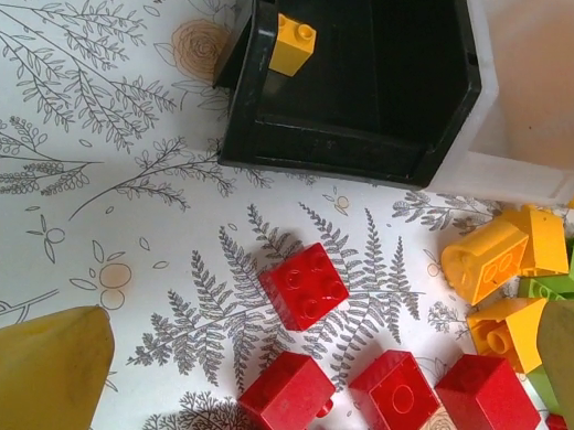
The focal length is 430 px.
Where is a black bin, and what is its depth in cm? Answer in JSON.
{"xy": [374, 109], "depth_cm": 28.0}
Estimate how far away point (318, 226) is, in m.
0.242
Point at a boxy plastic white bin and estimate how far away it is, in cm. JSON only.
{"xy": [541, 126], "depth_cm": 30.8}
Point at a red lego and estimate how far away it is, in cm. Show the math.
Position in the image: (392, 391)
Opposite edges: (362, 412), (423, 378)
Apparent span = sqrt((423 - 362)^2 + (412 - 378)^2) = 70 px
Physical span: about 3.5 cm
Distance = focal length * physical span / apparent span = 430 * 3.5 / 70 = 21.5 cm
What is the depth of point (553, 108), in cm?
30.2
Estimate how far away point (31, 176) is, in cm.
18.6
